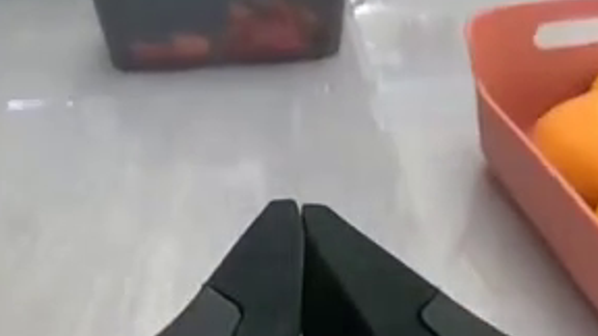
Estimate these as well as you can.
Q: How far does pixel (337,57) lie from the point of view of this shot (meters)?
A: 0.513 metres
Q: How far does the camera sit from pixel (231,102) (meters)?
A: 0.458 metres
Q: So how far is pixel (426,61) from pixel (125,127) (meters)?
A: 0.223 metres
Q: Quick one: depth of pixel (426,61) (meters)?
A: 0.500 metres
Q: Give me the depth of pixel (75,156). (Unit: meters)
A: 0.408 metres
